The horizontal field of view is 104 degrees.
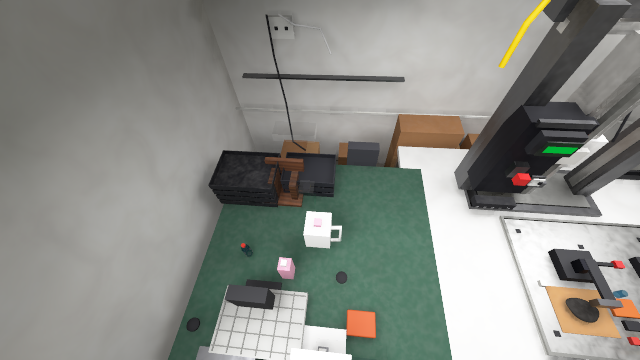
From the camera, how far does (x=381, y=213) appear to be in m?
2.280

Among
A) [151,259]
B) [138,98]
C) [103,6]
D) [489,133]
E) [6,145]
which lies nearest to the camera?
[6,145]

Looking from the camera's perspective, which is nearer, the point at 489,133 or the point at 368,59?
the point at 489,133

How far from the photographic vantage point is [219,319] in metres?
1.799

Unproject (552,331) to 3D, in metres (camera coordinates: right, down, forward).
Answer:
(1.577, 1.027, 1.702)

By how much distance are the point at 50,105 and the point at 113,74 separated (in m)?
0.392

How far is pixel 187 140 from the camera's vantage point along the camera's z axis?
6.909 feet

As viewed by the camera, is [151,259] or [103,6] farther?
[151,259]

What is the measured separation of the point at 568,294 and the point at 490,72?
1940 millimetres

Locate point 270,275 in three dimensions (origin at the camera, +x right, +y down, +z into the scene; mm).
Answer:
(-395, 762, 2001)

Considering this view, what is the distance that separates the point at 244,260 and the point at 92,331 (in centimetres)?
95.2

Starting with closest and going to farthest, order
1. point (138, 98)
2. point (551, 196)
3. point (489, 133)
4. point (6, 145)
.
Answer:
point (6, 145), point (138, 98), point (489, 133), point (551, 196)

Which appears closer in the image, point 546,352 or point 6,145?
point 6,145

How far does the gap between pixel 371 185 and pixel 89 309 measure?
7.095 ft

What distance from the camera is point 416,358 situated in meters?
1.662

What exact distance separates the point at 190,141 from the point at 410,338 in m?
2.278

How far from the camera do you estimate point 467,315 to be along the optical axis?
1.793 metres

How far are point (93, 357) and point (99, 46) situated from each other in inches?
66.31

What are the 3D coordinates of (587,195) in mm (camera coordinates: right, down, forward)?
(2386, 138, 2238)

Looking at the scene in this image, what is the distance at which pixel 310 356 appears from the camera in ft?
4.329

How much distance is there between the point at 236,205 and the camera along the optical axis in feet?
7.817

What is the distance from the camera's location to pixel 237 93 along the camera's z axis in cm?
285.9

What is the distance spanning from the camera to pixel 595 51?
2141 millimetres
